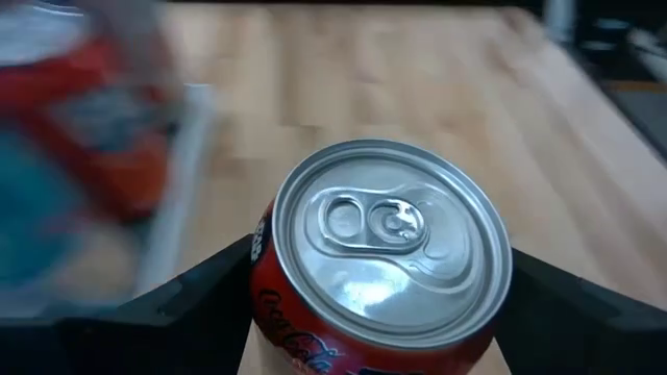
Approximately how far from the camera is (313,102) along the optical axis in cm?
38.3

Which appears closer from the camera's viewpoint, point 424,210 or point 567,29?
point 424,210

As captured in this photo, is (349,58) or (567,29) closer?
(349,58)

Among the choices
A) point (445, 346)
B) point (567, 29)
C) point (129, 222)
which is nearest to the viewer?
point (445, 346)

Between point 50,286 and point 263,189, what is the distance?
174 millimetres

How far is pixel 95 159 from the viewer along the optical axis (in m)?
0.184

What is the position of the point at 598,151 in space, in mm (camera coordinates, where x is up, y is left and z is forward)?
(42, -284, 361)

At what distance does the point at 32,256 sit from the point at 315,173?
13.3 cm

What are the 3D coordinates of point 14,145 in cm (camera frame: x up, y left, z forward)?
(1.7, 12.1, 12.6)

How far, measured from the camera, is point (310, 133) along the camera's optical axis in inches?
13.89

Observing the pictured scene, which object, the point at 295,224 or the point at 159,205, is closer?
the point at 295,224

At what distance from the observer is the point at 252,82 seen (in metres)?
0.400

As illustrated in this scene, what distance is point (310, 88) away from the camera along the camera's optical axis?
39.9 cm

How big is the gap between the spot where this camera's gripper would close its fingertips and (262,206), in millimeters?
200

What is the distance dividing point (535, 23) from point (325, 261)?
62.6cm

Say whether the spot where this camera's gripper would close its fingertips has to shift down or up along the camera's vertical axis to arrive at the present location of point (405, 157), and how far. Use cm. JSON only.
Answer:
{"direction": "up", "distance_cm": 2.8}

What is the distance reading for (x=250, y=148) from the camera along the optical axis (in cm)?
33.6

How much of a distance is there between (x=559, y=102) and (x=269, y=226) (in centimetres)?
45.6

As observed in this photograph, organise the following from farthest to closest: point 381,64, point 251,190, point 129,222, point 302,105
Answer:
point 381,64
point 302,105
point 251,190
point 129,222

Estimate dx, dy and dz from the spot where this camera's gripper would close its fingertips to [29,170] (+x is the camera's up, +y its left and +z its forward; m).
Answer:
(0.027, 0.128, 0.019)

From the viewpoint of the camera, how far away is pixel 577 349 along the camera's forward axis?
64mm

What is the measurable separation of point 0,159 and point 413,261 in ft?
0.474

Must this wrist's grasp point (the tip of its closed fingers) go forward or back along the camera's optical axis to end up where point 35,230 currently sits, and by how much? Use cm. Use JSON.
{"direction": "forward", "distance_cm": 2.3}

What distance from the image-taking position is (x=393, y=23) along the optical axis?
503mm

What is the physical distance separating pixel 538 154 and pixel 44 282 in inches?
16.03

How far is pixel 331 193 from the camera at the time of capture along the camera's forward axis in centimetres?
8.0

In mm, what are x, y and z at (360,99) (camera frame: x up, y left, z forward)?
(106, -28, 392)
